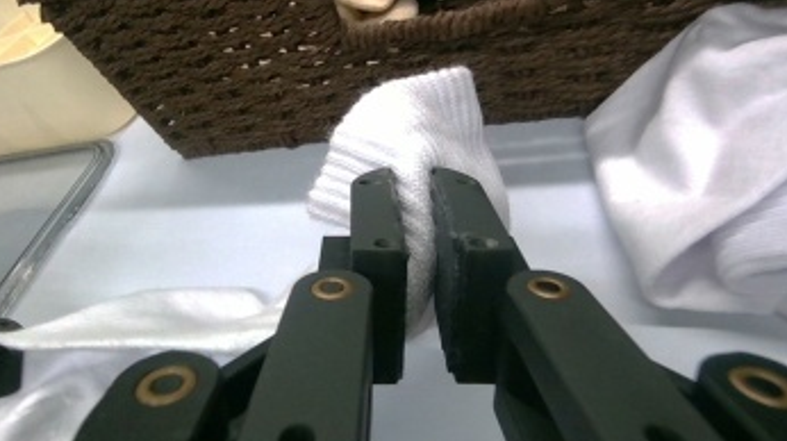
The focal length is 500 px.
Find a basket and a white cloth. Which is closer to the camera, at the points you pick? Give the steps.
Basket: at (201, 19), depth ~ 22.3 cm
White cloth: at (719, 132), depth ~ 15.5 cm
Comparison: 15.5 < 22.3
Closer to the camera: white cloth
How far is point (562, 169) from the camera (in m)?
0.21
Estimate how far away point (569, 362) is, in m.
0.06
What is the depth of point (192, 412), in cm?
5.0
